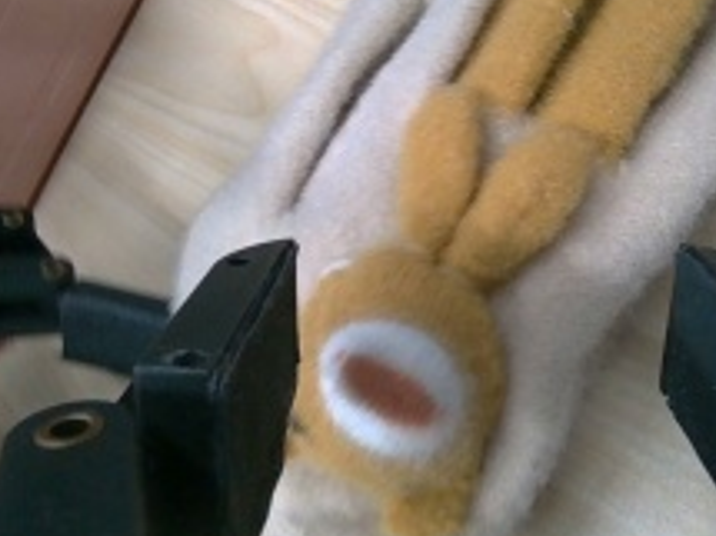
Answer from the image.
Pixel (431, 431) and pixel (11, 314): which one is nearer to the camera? pixel (431, 431)
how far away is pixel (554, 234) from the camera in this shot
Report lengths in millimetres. 130
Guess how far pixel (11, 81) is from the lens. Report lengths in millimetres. 252
